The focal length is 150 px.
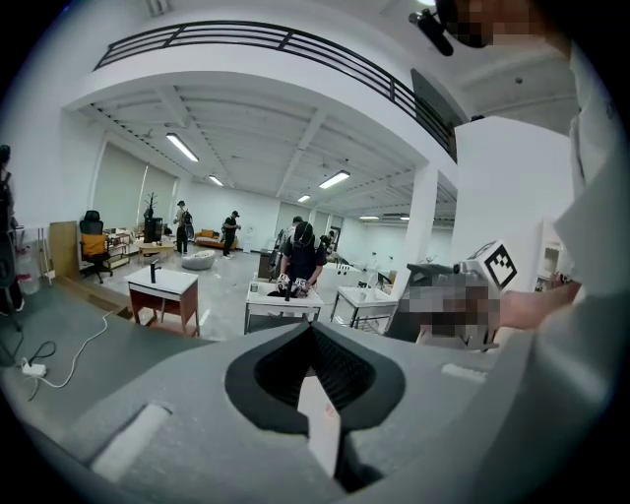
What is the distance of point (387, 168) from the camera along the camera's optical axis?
2.501 metres

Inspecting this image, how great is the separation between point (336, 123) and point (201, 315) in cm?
327.6

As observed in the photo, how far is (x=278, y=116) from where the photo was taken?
165.5 centimetres

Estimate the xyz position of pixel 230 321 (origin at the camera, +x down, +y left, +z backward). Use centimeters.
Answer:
(103.1, 113.7, -183.2)

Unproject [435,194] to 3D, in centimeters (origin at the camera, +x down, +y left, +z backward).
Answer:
(-73.5, -167.6, -159.0)

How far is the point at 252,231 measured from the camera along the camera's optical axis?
5.233 m

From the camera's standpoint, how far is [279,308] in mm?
1259

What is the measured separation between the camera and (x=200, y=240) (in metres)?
4.996

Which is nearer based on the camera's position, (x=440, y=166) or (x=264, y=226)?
(x=440, y=166)

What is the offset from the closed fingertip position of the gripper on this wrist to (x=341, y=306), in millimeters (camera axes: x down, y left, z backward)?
(1182, -629, -2901)

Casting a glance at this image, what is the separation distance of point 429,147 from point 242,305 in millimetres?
3747

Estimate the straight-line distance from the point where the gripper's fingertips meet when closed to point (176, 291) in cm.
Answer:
143.0

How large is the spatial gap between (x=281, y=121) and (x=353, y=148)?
4.035ft

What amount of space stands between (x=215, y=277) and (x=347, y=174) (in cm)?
359.2

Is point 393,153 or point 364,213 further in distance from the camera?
point 364,213

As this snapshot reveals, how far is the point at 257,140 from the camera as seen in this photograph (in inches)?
91.29

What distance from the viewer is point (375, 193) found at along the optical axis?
3.892m

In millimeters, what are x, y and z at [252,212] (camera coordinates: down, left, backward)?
(-1339, 2135, -5117)

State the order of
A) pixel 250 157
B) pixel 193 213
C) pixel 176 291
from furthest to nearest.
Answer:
1. pixel 193 213
2. pixel 250 157
3. pixel 176 291

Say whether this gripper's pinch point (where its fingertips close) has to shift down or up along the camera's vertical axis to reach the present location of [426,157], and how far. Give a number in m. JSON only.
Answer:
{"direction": "up", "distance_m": 1.237}

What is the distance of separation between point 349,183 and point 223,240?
14.607ft

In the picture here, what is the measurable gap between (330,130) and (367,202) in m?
3.223

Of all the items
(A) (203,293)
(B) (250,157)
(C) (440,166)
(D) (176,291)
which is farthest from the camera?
(B) (250,157)

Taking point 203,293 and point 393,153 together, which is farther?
point 203,293

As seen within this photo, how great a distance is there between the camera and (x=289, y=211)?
514.6 cm

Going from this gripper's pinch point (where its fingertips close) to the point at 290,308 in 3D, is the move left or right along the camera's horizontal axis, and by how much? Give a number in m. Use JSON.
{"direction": "left", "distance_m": 0.192}

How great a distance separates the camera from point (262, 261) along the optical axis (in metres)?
3.280
